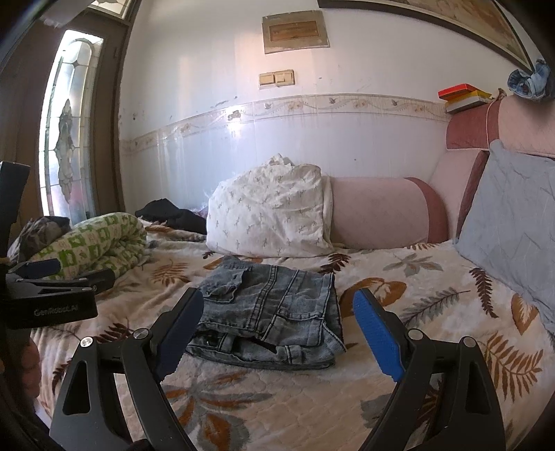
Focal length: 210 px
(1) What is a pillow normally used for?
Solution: Resting the head on
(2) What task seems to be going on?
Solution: It looks like clothing on a bed is being folded or tidied.
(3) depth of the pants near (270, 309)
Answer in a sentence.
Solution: It's about 268 mm away.
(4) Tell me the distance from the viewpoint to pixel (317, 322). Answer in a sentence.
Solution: It's about 242 mm away.
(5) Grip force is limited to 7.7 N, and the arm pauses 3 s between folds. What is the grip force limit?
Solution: The grip force limit is 7.7 N.
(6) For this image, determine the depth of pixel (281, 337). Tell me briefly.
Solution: 227 mm from the camera.
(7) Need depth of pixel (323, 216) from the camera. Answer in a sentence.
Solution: I'd say 615 mm.
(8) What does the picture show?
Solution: A bed with a leaf-patterned cover, dark folded clothing and a pale pillow, seen past black gripper fingers in a room with a window on the left.
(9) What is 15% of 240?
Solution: 15% of 240 is 36.
